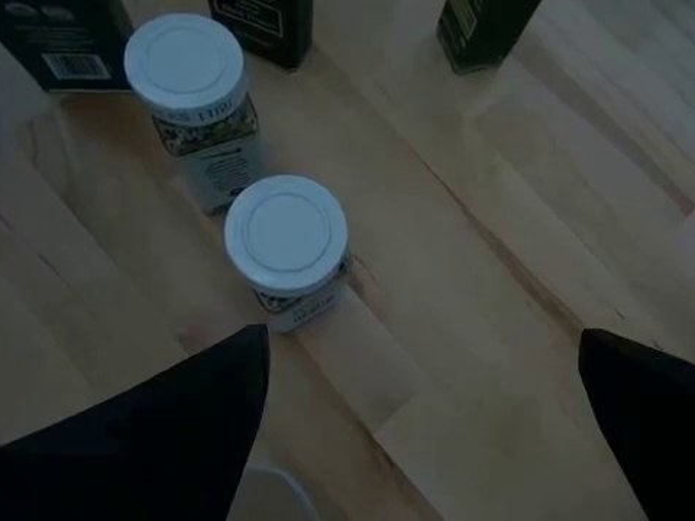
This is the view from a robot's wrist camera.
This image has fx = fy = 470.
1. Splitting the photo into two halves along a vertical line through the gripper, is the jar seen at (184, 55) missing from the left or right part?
right
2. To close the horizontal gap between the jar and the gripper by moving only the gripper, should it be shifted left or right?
left
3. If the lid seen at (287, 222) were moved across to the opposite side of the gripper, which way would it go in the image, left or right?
right
